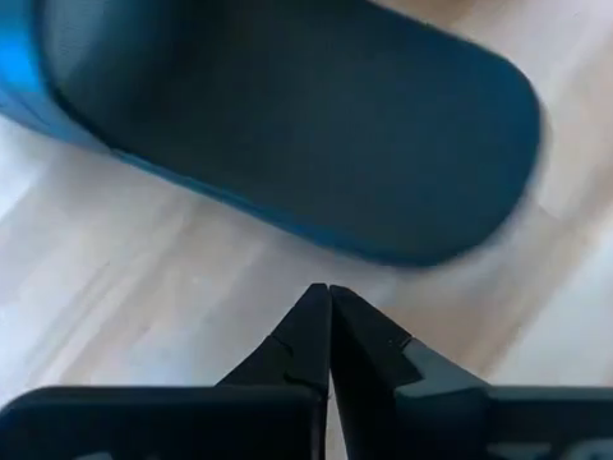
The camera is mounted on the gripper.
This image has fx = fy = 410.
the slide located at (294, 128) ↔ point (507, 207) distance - 79mm.
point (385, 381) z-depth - 61mm.
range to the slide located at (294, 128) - 146mm.
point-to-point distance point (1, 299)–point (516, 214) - 195mm.
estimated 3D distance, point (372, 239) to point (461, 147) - 44mm.
